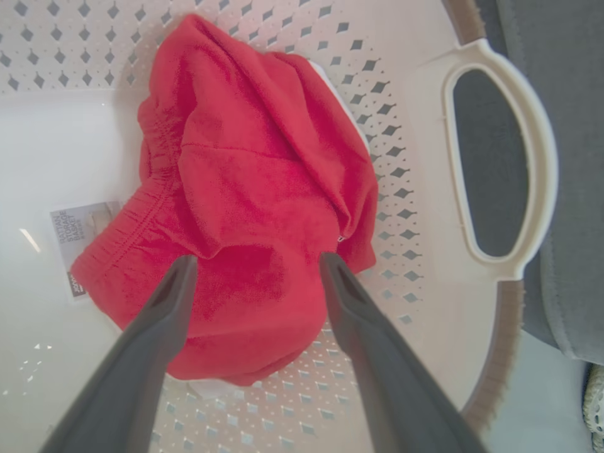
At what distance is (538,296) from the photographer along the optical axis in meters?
0.273

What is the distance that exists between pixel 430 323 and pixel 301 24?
0.614 feet

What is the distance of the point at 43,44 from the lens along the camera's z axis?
0.160 meters

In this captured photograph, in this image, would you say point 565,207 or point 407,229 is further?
point 565,207

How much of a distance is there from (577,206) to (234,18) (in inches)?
10.80

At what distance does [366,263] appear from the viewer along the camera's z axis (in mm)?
201

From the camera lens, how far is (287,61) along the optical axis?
0.182 meters

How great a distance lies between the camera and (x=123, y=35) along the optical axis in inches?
6.92

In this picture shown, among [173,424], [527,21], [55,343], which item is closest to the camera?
[173,424]

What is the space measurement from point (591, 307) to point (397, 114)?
22.1 centimetres

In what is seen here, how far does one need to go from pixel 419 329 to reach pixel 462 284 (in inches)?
1.38

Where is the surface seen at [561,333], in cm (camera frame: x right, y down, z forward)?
(21.9, 9.0, 27.1)

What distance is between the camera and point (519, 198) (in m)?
0.269

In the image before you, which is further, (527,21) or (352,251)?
(527,21)

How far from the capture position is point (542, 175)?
13.7cm

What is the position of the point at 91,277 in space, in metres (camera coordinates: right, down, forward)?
(-0.110, 0.027, 0.147)

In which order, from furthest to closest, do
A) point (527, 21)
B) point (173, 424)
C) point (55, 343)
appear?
point (527, 21) > point (55, 343) > point (173, 424)

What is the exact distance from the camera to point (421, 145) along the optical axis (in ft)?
0.592

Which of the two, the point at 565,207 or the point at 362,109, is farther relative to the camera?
the point at 565,207

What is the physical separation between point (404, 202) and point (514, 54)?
6.60 inches

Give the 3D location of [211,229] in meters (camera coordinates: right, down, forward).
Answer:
(-0.042, 0.001, 0.142)

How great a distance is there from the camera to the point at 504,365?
0.151m

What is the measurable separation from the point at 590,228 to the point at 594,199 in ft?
0.071
